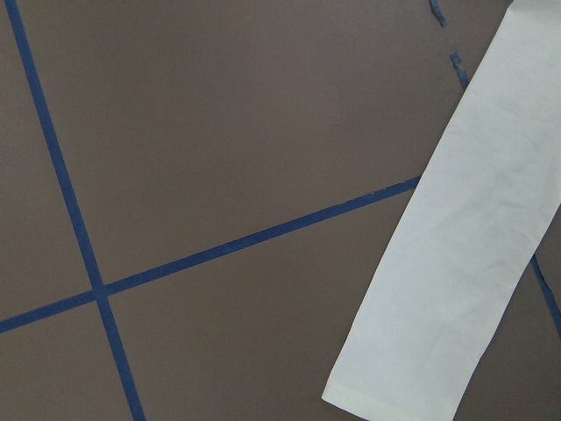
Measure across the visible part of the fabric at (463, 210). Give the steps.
Physical span ≈ 13.1 cm
Edge pixels: (417, 187), (537, 247)
Span in the image = √((537 − 417)² + (247 − 187)²) = 134 px
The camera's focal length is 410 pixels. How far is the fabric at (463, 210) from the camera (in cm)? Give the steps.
Distance from the camera = focal length × physical span / span in the image = 410 × 13.1 / 134 = 40.1 cm
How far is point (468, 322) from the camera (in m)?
0.381
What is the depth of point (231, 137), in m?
0.381
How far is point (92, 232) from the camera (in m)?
0.359
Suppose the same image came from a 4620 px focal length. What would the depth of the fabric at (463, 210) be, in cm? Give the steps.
Distance from the camera = focal length × physical span / span in the image = 4620 × 13.1 / 134 = 451.7 cm
